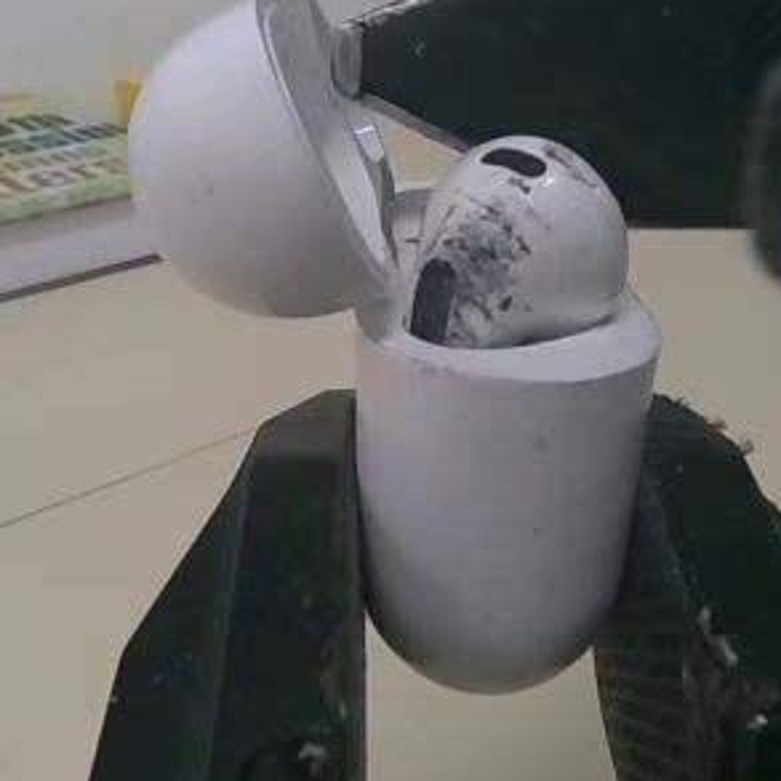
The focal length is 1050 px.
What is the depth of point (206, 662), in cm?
6.2
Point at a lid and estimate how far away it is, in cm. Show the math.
Location: (257, 163)
Edges: (191, 33), (329, 310)
Span in pixels = sqrt((329 - 191)^2 + (310 - 33)^2) = 309 px
Actual span ≈ 2.0 cm
Depth = focal length * actual span / span in pixels = 1050 * 2.0 / 309 = 6.8 cm
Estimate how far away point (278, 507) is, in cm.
7.2
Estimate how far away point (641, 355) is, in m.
0.07
